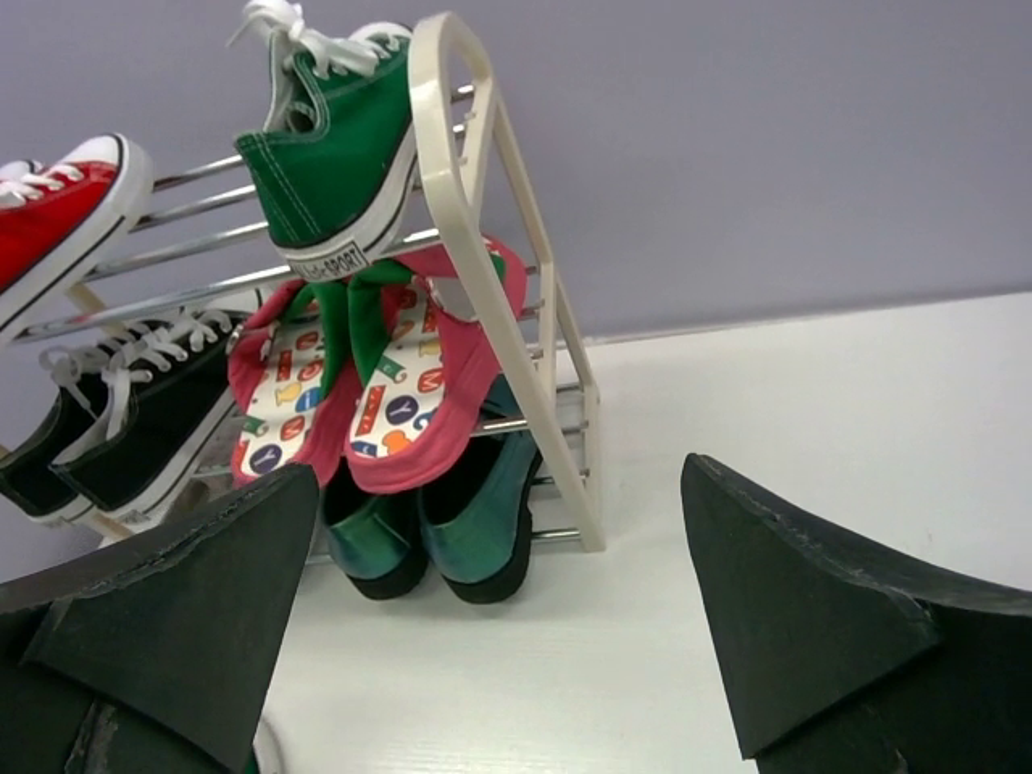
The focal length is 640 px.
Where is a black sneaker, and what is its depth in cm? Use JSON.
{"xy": [131, 463], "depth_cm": 47.1}
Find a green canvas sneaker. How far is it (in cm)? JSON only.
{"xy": [331, 160], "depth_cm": 30.5}
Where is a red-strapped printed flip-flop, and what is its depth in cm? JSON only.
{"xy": [424, 362], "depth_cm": 45.6}
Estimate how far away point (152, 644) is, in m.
0.083
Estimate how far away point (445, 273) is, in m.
0.432
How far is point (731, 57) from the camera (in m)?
0.504
